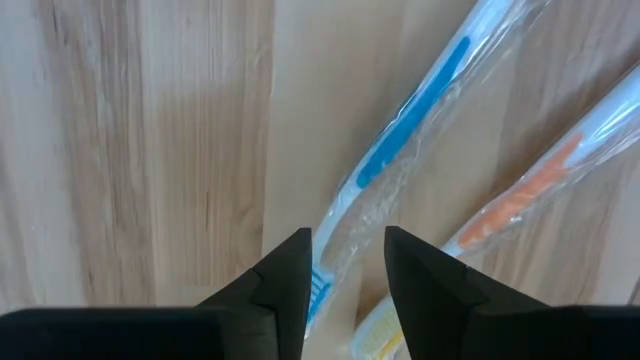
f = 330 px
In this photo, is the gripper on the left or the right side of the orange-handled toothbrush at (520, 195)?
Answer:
left
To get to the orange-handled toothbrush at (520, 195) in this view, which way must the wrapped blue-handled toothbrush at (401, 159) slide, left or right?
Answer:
right
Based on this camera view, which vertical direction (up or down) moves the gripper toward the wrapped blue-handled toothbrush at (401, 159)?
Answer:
up
